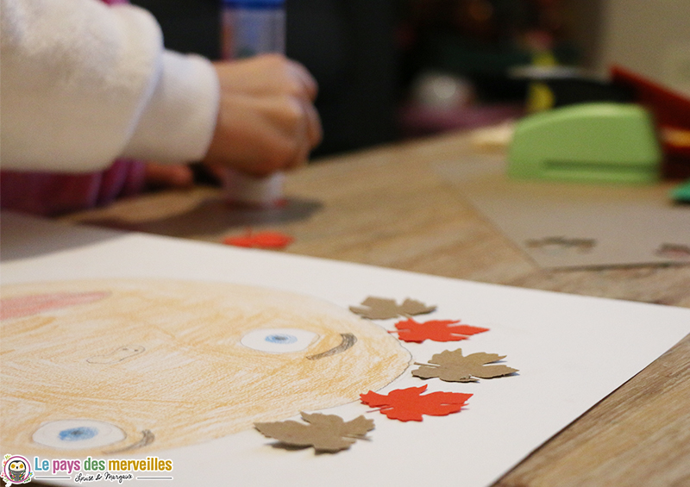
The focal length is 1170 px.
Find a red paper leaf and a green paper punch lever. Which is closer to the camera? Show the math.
Red paper leaf: at (415, 402), depth ≈ 30.5 cm
Green paper punch lever: at (587, 146), depth ≈ 57.0 cm
Compare the depths: 30.5 < 57.0
Answer: red paper leaf
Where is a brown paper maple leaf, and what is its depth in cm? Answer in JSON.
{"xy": [318, 432], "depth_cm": 29.1}
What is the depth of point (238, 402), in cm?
30.6
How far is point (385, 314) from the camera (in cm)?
36.1
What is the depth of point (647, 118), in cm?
56.1
